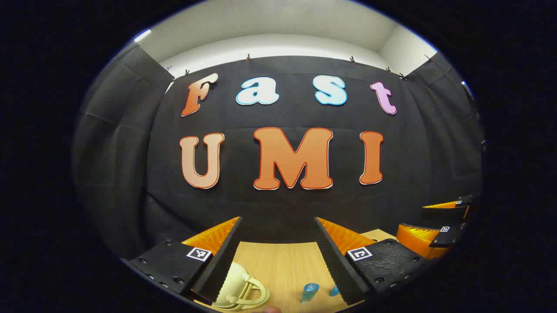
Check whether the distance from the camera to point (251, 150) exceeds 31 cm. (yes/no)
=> yes
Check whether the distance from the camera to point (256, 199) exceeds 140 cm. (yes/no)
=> no
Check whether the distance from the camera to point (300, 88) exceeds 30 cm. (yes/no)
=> yes
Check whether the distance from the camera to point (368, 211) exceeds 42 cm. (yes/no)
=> yes
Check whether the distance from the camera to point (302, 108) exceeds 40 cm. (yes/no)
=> yes
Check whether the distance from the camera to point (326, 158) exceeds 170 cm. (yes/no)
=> no
